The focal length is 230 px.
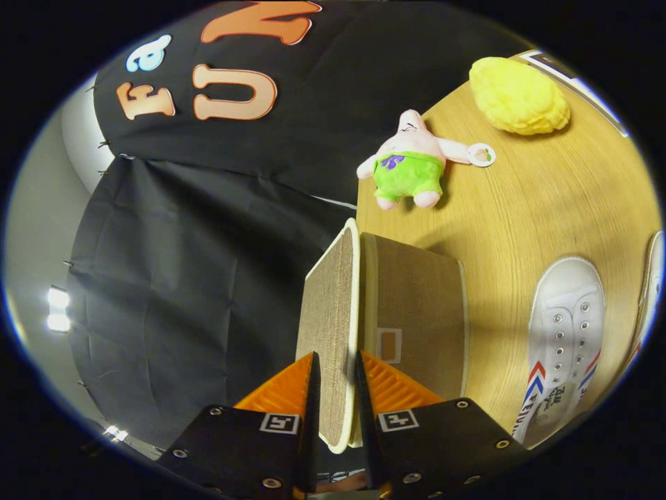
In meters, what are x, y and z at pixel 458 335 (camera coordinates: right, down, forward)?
(0.160, 0.122, 0.238)

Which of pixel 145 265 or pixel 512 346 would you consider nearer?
pixel 512 346

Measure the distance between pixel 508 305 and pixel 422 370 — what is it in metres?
0.14

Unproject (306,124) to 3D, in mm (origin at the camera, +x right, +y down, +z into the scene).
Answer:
(-87, -472, 638)

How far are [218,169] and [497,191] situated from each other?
1028 millimetres

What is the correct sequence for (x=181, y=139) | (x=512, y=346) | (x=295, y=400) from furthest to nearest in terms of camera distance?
(x=181, y=139)
(x=512, y=346)
(x=295, y=400)

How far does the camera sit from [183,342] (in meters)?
0.68

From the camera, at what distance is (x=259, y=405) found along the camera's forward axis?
0.07 meters

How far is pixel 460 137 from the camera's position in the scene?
12.99 inches

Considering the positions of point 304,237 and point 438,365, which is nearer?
point 438,365

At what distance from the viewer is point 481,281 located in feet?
0.85

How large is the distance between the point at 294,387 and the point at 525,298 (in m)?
0.26

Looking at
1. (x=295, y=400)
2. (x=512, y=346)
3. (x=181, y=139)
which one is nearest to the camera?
(x=295, y=400)

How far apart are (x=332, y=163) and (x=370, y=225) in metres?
0.39

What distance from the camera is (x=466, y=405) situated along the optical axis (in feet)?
0.20

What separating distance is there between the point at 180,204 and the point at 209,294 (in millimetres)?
459

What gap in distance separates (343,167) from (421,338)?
2.618 feet

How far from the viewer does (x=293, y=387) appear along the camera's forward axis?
9.5 cm

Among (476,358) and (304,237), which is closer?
(476,358)

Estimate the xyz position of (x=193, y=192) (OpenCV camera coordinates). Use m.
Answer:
(-0.621, -0.301, 0.855)

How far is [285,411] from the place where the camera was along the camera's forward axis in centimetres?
7.2

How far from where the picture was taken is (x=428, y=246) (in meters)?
0.38

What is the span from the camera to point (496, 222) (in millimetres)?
251
